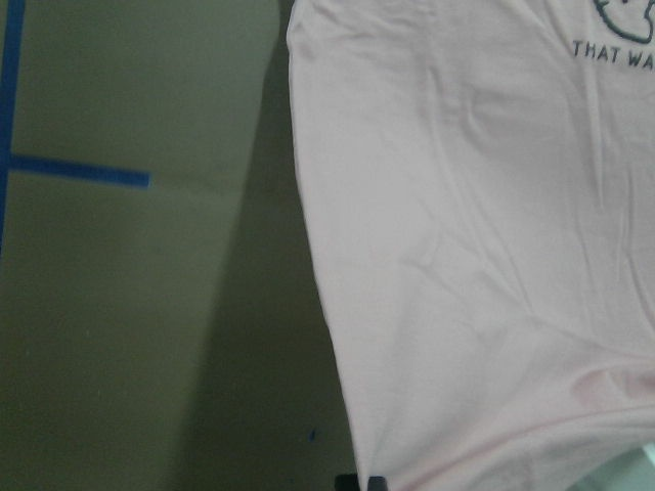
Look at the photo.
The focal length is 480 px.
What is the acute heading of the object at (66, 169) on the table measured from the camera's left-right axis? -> 8°.
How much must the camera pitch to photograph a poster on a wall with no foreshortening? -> 83°.
